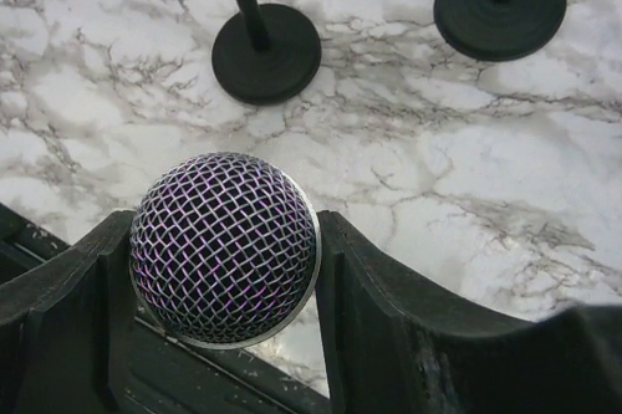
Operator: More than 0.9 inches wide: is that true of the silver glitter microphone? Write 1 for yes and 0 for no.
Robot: 1
